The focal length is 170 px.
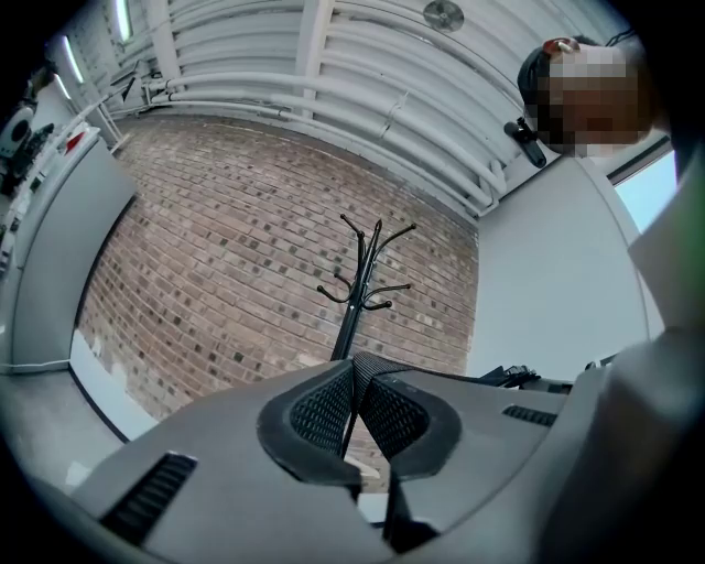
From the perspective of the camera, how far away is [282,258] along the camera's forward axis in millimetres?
800

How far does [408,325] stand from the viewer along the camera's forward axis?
0.895m

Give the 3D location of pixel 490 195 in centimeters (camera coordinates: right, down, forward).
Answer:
(113.5, -69.9, 103.7)

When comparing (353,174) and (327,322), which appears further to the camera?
(353,174)

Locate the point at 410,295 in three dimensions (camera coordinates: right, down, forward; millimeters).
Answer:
(344, 89, 945)

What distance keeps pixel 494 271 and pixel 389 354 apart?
1.037 m

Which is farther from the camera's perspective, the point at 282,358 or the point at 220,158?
the point at 220,158

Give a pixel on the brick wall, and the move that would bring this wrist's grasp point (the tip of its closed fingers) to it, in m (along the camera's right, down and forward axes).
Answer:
(220, 253), offset (-0.677, -0.191, 0.606)

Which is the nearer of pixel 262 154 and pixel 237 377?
pixel 237 377

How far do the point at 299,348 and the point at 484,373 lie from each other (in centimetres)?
112.4

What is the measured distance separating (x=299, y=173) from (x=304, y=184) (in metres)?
0.110

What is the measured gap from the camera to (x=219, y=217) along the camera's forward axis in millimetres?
752

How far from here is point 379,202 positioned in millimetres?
1068

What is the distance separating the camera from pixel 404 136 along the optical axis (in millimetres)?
940

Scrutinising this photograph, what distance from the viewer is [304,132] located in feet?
3.541

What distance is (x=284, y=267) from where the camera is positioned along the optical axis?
0.792 meters

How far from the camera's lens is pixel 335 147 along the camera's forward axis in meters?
1.121

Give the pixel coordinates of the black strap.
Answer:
(484,379)

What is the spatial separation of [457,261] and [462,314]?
40.2 cm
